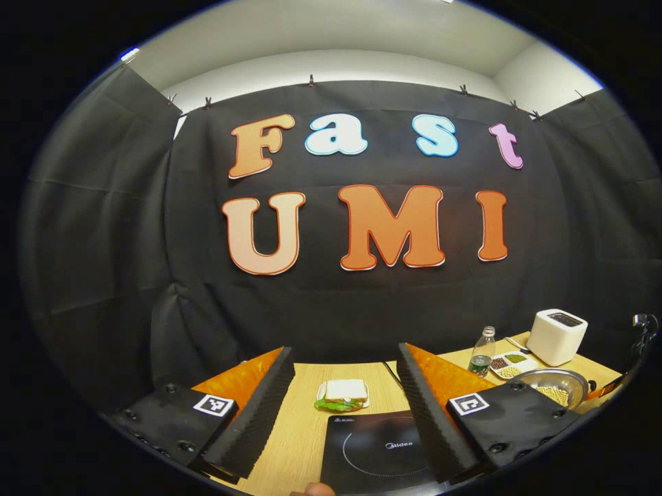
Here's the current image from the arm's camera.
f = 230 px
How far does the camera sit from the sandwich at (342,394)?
Depth: 40.9 cm.
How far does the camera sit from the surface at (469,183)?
Depth: 66.2 cm.
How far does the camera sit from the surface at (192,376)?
Depth: 63.6 cm.
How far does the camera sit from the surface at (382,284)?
Depth: 69.2 cm.
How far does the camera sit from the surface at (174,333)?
Depth: 62.5 cm.
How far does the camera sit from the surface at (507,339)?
Depth: 55.5 cm.
